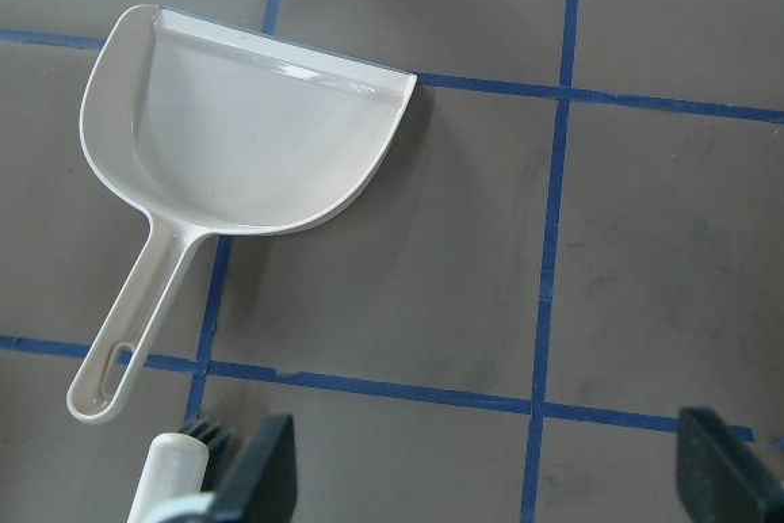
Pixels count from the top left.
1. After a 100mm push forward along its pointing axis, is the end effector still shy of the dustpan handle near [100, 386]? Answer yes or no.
yes
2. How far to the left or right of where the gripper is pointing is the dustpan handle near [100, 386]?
It comes to 239mm to the left.
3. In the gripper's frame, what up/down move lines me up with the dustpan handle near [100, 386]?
Move the gripper 93mm down.
